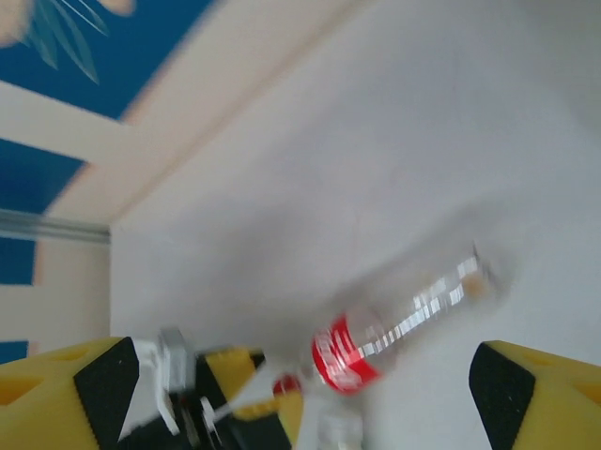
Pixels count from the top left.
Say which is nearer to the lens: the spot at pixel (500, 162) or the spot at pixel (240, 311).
the spot at pixel (500, 162)

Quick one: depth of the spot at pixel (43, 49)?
around 42 cm

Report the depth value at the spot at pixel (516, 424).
around 8 cm

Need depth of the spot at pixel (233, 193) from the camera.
around 54 cm

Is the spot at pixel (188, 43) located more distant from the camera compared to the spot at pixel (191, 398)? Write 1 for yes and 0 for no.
1

